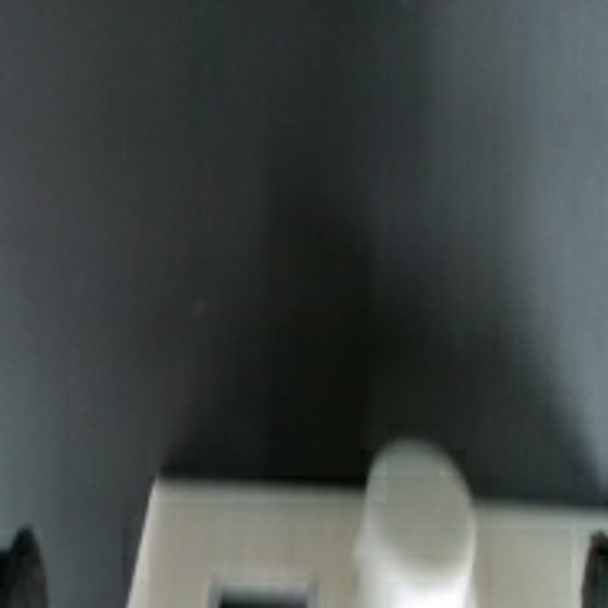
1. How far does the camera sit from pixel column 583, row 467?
0.14 m
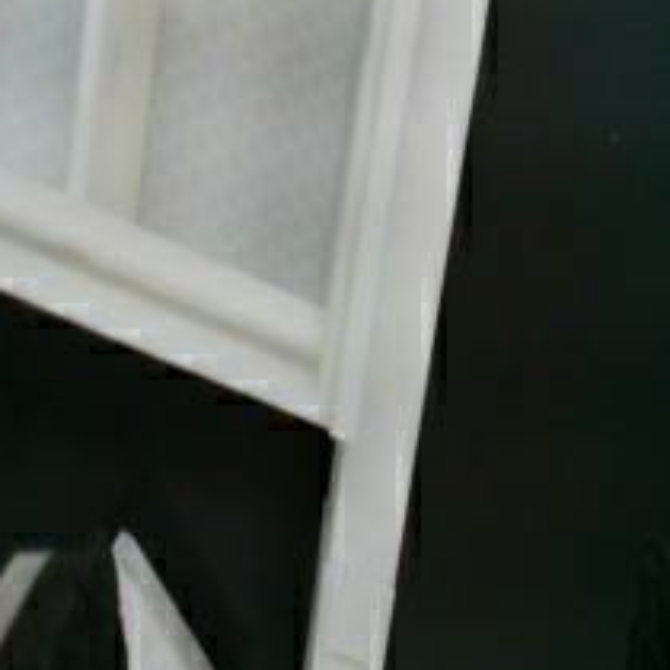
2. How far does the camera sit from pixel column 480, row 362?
0.17 m
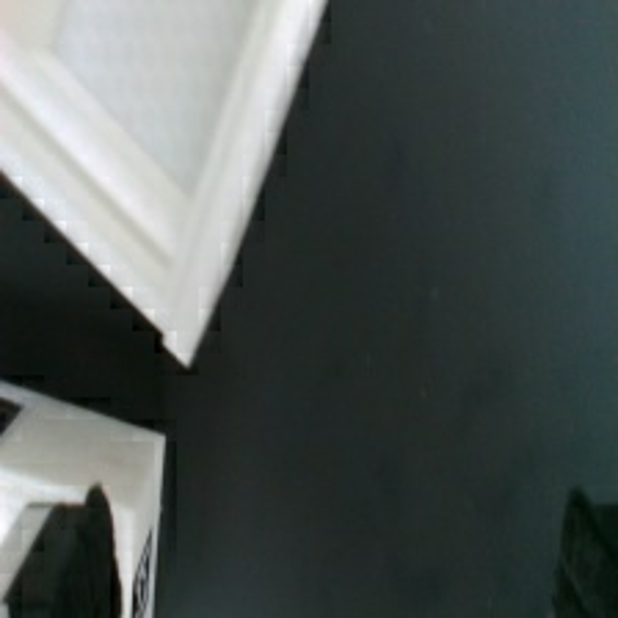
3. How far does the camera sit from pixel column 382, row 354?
0.17 m
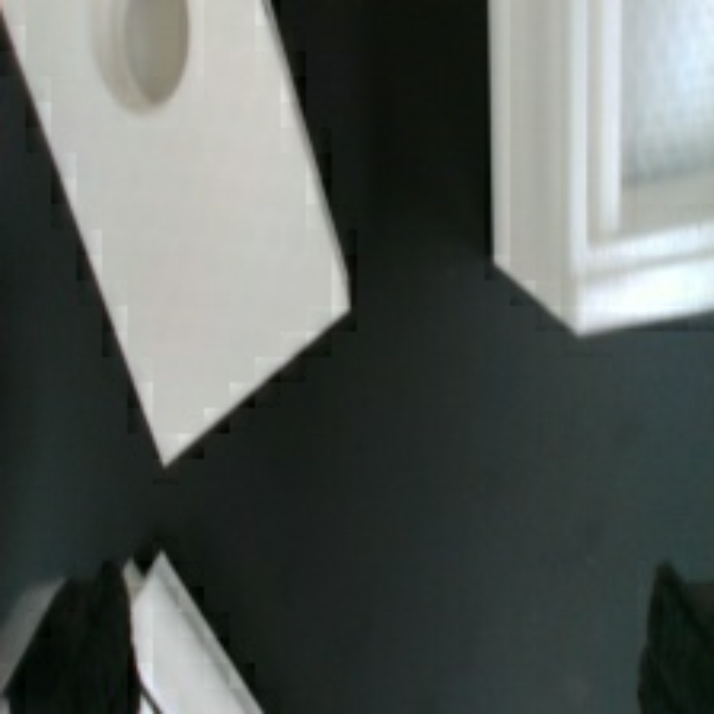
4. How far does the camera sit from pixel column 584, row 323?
0.11 m
